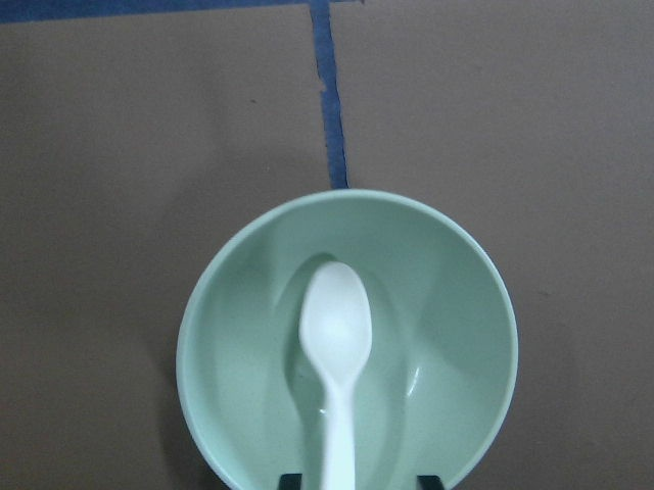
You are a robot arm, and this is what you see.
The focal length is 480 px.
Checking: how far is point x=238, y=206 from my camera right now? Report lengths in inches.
9.0 in

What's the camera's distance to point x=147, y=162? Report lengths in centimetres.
22.1 cm

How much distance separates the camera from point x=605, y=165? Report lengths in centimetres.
25.7 cm

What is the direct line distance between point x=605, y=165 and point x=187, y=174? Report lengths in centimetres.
22.0 cm

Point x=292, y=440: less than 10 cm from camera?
No

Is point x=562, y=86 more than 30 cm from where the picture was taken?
No

